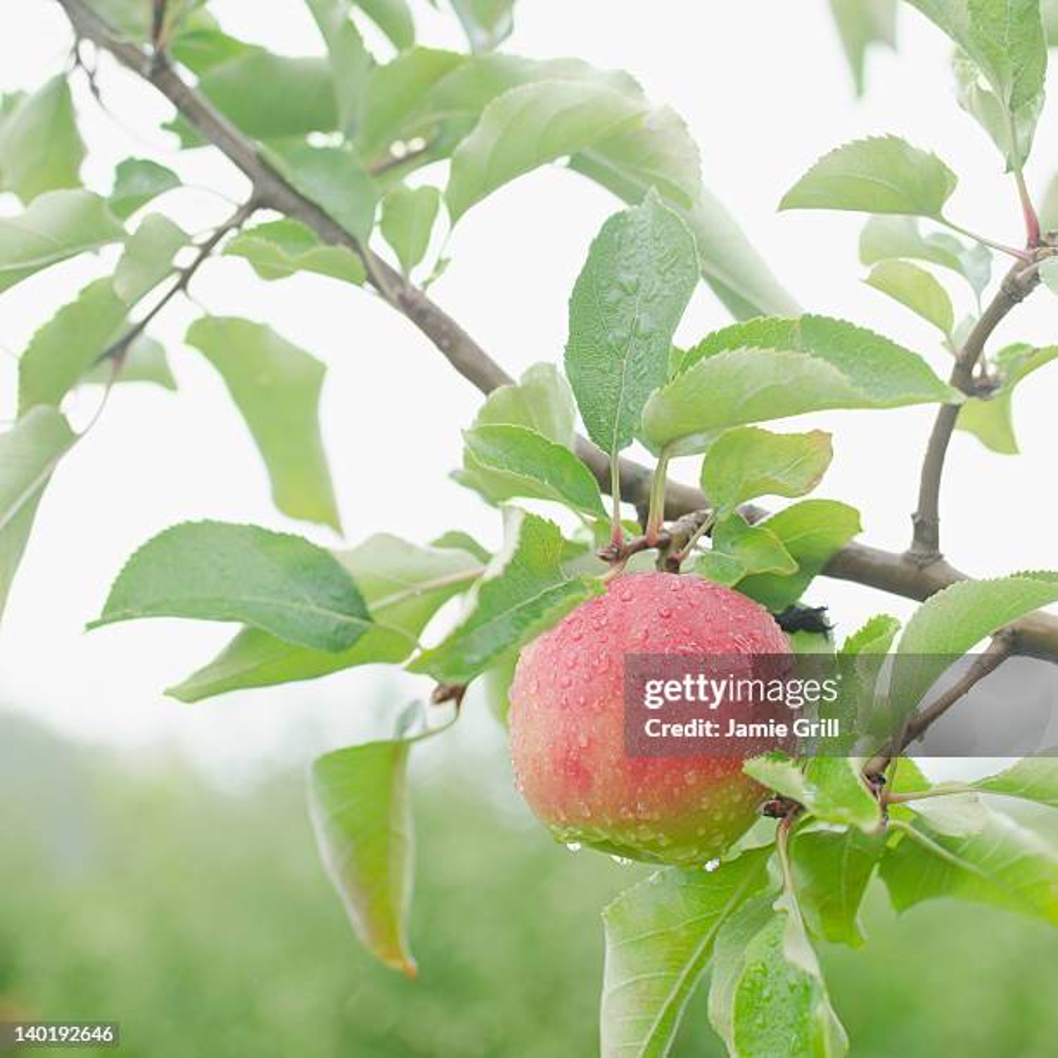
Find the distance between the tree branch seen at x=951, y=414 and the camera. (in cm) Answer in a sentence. The distance between the lens and the tree branch seen at x=951, y=414 is 57.8 cm.
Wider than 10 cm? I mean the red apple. No.
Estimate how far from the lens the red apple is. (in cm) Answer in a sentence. The red apple sits 52.3 cm from the camera.
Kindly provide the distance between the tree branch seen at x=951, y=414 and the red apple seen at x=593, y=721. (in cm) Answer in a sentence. From the tree branch seen at x=951, y=414 to the red apple seen at x=593, y=721 it is 13.6 cm.
